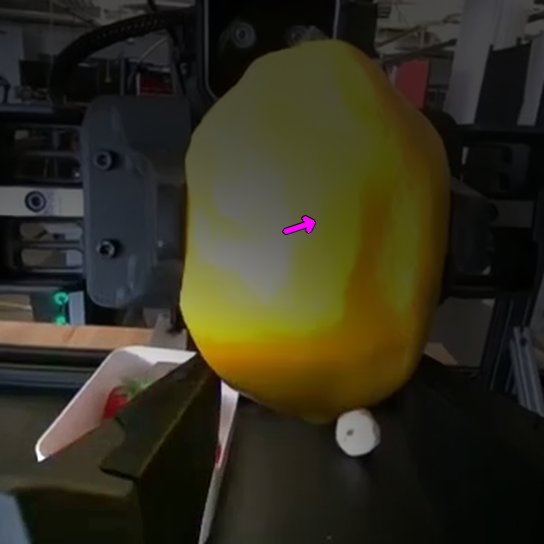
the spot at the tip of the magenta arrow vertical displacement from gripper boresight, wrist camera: Up: 1.5 inches
